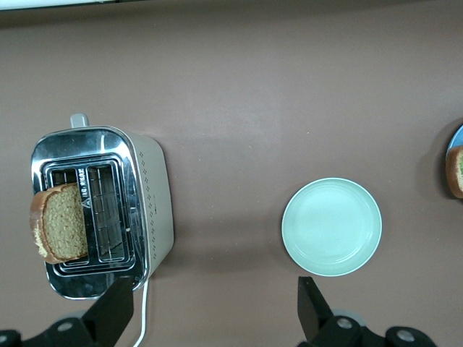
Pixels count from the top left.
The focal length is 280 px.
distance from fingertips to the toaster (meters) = 0.326
